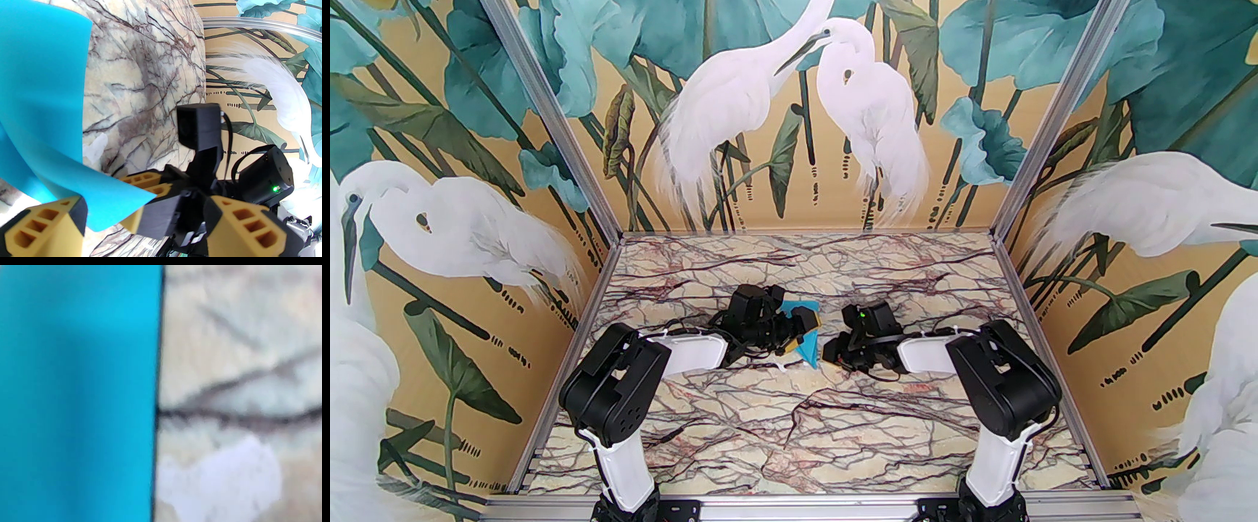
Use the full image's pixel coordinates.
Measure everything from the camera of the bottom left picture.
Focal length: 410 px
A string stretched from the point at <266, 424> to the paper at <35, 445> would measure 7 cm.
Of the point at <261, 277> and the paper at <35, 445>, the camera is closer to the point at <261, 277>.
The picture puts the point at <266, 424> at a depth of 8 cm.
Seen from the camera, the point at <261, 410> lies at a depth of 8 cm.
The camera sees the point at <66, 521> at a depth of 11 cm.
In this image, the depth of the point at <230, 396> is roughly 8 cm.
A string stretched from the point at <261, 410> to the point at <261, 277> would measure 3 cm.
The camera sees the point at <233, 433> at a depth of 8 cm.
